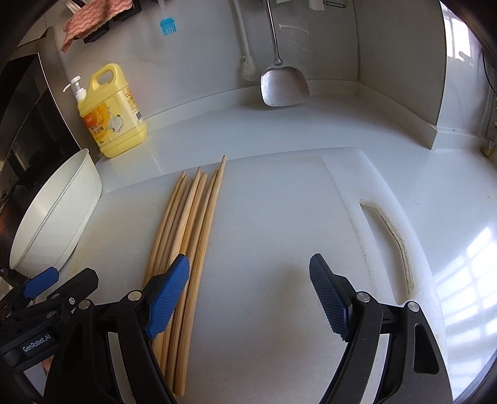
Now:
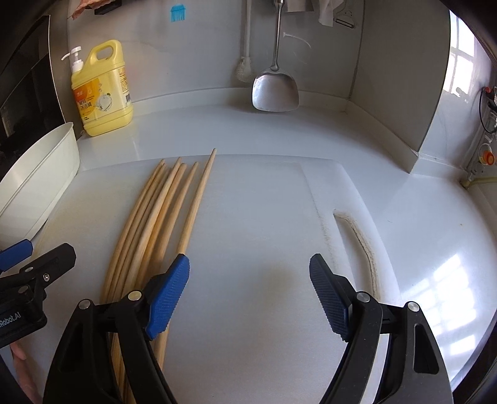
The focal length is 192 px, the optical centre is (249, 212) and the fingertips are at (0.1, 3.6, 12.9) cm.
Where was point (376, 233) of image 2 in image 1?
[405, 218]
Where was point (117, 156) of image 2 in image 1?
[138, 174]
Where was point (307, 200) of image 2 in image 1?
[332, 193]
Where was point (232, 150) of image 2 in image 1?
[250, 152]
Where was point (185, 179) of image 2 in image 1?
[207, 188]
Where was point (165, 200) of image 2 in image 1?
[190, 211]
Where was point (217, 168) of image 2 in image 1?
[236, 172]
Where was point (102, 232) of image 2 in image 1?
[131, 249]
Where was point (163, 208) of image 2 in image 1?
[189, 219]
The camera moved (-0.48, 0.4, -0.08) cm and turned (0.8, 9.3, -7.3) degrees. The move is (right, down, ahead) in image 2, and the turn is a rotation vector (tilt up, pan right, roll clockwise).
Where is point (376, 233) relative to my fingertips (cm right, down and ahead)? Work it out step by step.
Same point in image 1: (405, 218)
Lens distortion: too large to triangulate
Estimated depth ≈ 15.1 cm
Right of the camera ≈ 12.0 cm
Down from the camera ≈ 2.0 cm
Offset = (right, down, depth) − fingertips = (12.0, 2.0, 15.1) − (0.1, 3.6, 12.9) = (11.9, -1.6, 2.2) cm
Would the fingertips close on that exact spot? no
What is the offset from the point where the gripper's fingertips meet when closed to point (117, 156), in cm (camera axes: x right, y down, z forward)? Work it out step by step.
Same point in image 1: (138, 174)
Lens distortion: too large to triangulate
Estimated depth ≈ 24.1 cm
Right of the camera ≈ -20.9 cm
Down from the camera ≈ -8.9 cm
Offset = (right, down, depth) − fingertips = (-20.9, -8.9, 24.1) − (0.1, 3.6, 12.9) = (-21.0, -12.5, 11.2) cm
Would the fingertips close on that exact spot? no
